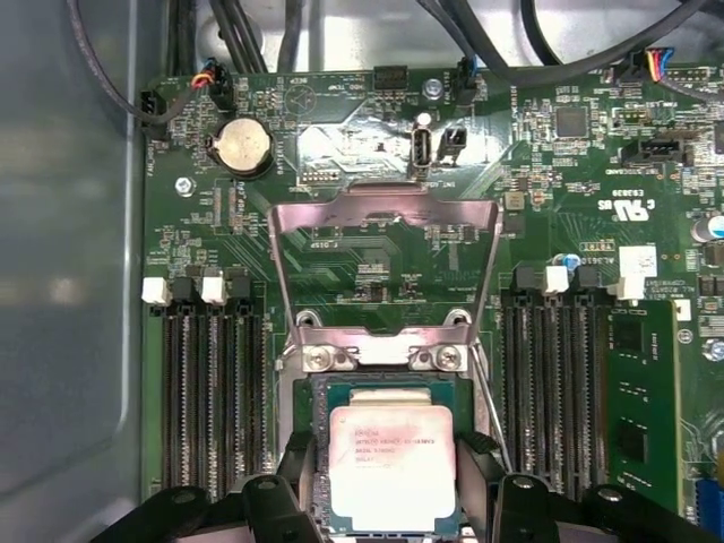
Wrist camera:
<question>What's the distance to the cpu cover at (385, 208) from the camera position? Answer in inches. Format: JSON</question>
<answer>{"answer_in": 6.6}</answer>
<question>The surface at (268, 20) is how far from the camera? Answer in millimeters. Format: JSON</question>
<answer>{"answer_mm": 190}</answer>
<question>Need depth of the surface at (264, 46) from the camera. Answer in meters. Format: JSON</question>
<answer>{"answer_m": 0.189}</answer>
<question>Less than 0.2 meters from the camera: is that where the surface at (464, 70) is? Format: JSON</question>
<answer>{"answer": true}</answer>
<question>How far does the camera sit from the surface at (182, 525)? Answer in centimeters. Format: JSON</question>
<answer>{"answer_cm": 9.2}</answer>
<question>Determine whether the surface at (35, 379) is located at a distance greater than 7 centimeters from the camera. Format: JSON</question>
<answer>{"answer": true}</answer>
